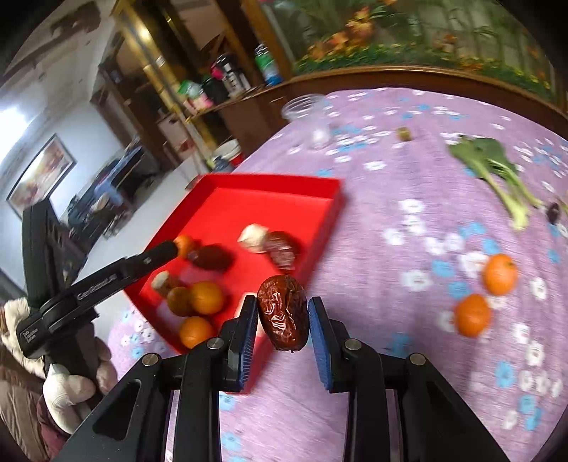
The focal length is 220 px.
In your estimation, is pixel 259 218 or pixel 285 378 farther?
pixel 259 218

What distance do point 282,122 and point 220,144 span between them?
2.902 ft

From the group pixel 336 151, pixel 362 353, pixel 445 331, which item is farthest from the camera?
pixel 336 151

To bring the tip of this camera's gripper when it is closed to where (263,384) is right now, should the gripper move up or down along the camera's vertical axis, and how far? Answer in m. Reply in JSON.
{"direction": "down", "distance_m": 0.082}

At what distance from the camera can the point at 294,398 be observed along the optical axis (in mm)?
142

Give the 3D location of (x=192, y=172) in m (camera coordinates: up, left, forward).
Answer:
(0.991, 1.210, 2.704)

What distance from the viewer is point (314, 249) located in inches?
7.83

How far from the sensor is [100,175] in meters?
3.174

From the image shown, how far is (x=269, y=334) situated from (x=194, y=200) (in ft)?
0.961

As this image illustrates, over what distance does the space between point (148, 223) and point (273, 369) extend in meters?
2.727

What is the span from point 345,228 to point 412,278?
0.299ft

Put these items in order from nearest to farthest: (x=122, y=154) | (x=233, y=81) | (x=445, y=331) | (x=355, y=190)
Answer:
1. (x=445, y=331)
2. (x=355, y=190)
3. (x=233, y=81)
4. (x=122, y=154)

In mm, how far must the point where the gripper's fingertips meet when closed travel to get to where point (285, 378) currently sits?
78

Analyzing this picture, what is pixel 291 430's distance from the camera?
4.89 inches

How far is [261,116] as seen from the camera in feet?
4.273

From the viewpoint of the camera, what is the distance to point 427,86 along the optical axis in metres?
0.705

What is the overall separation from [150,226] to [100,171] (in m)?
2.842

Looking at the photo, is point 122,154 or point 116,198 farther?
point 122,154

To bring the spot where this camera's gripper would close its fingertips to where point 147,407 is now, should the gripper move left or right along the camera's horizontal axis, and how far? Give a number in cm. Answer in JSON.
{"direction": "left", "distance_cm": 4.1}

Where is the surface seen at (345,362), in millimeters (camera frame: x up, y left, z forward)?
(-44, -24, 71)

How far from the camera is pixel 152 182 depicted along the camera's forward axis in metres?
3.400

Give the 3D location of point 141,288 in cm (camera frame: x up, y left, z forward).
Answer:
(-6.5, 21.4, 28.0)

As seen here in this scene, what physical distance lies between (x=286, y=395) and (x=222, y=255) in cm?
16.2

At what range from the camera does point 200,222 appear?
12.77 inches

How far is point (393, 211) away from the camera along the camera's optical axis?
218mm

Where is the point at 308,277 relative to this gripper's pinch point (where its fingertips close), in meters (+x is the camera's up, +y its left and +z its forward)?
(0.007, -0.024, 0.071)

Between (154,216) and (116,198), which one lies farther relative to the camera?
(116,198)
